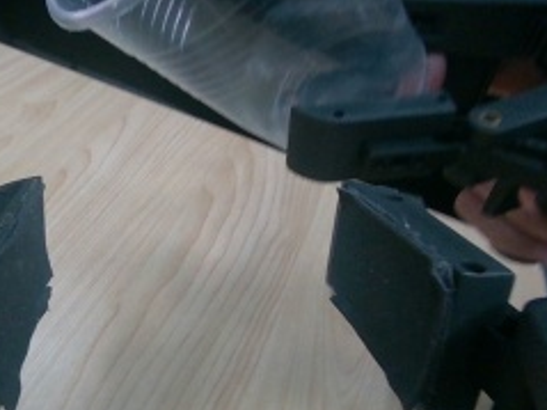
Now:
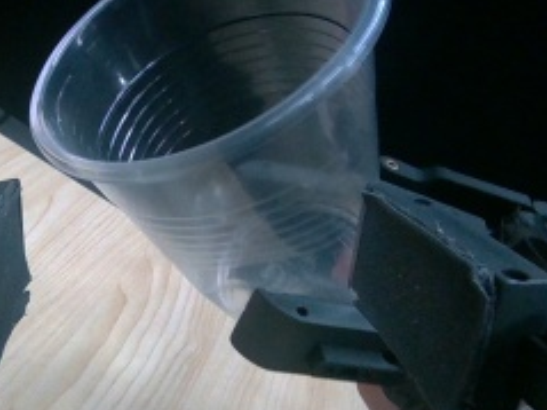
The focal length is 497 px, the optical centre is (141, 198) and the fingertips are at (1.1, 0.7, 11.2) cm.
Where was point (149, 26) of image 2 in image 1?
out of view
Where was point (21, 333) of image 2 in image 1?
[115, 240]
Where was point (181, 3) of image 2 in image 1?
out of view
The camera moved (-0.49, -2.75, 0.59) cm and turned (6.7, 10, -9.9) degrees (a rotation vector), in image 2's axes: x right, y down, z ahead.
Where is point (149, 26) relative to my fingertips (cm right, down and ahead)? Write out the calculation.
Match in image 1: out of view, so can't triangulate
Estimated depth ≈ 12.6 cm
Right of the camera = (x − centre x) × depth ÷ focal length = (149 − 141) × 12.6 ÷ 497 = 0.2 cm
Down from the camera = (y − centre y) × depth ÷ focal length = (26 − 198) × 12.6 ÷ 497 = -4.4 cm
Offset = (right, down, depth) − fingertips = (0.2, -4.4, 12.6) − (1.1, 0.7, 11.2) = (-0.9, -5.1, 1.4) cm
Between the fingers? no
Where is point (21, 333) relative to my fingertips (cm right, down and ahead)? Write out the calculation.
Match in image 1: (115, 240)
Lens distortion: small
Without the rotation = (115, 240) rotated by (-6.7, -10, 9.9) degrees = (13, 288)
Parallax in y = 288 − 333 = -45 px
Pixels from centre = 288 − 198 = 90 px
Depth = (focal length × move down − pixels from centre × move ahead) ÷ parallax = (497 × (-2.75) − 90 × 0.59) ÷ (-45) = (-1366.75 − 53.1) ÷ (-45) = -1419.85 ÷ (-45) = 31.6 cm
Right of the camera = (x − centre x) × depth ÷ focal length = (21 − 141) × 31.6 ÷ 497 = -7.6 cm
Down from the camera = (y − centre y) × depth ÷ focal length = (333 − 198) × 31.6 ÷ 497 = 8.6 cm
Offset = (right, down, depth) − fingertips = (-7.6, 8.6, 31.6) − (1.1, 0.7, 11.2) = (-8.7, 7.9, 20.4) cm
Between the fingers? no
